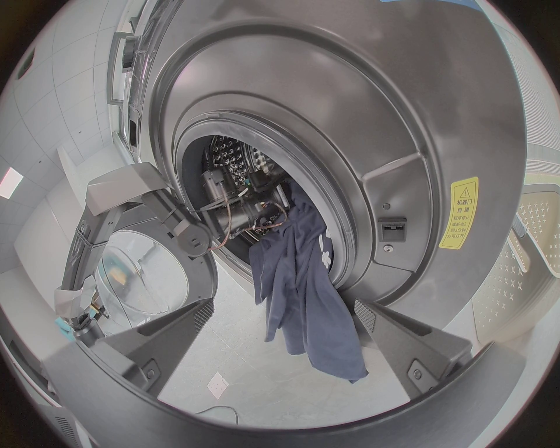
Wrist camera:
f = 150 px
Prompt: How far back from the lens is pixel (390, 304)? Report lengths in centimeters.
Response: 15.2 cm

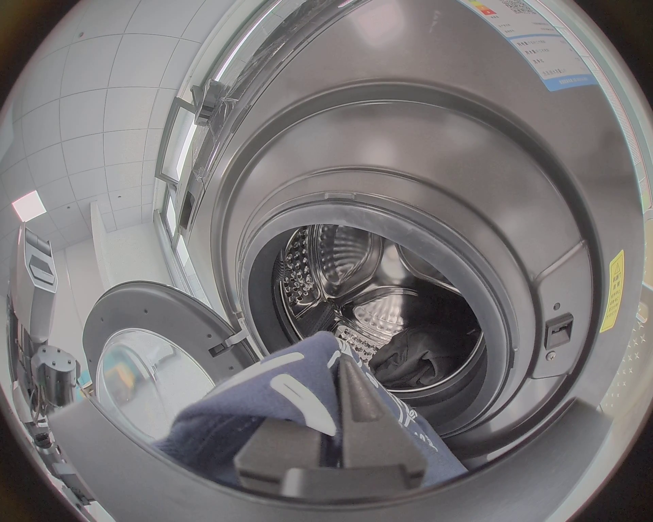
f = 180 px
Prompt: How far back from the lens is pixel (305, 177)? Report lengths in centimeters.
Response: 12.7 cm

